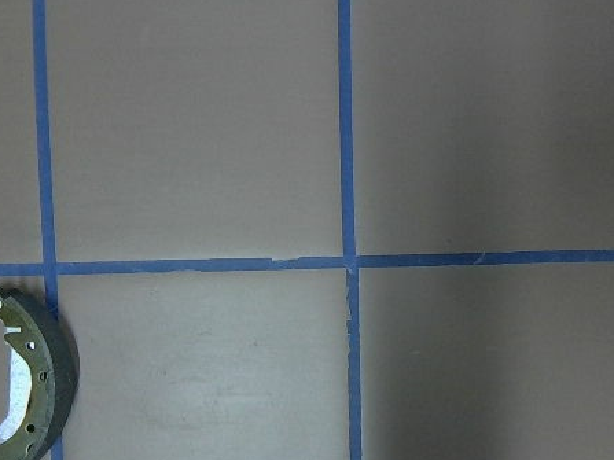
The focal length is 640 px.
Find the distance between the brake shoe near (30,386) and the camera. 0.511 metres
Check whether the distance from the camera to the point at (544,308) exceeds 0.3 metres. yes
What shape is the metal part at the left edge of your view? It is curved like a crescent or arc.
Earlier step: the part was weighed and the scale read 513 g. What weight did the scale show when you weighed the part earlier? 513 g
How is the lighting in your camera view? Dim and uneven, darker towards the right.
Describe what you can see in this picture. A grey surface is divided into a grid by blue lines, with a curved, dark metal part with holes partly in view at the lower left.
